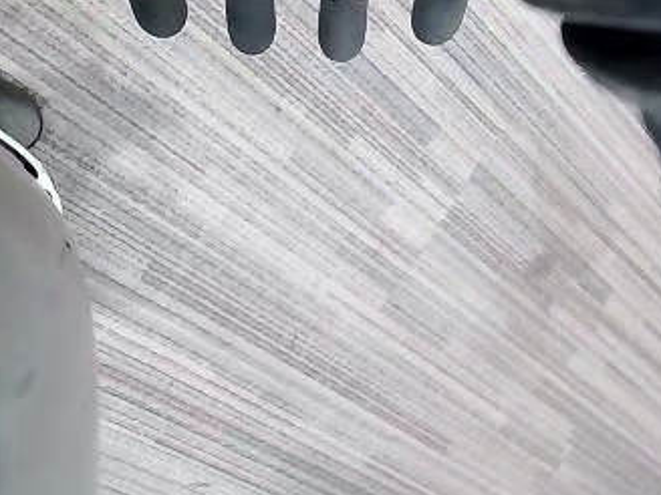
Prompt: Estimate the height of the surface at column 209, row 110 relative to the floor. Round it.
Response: approx. 0 centimeters

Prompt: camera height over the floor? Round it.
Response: approx. 60 centimeters

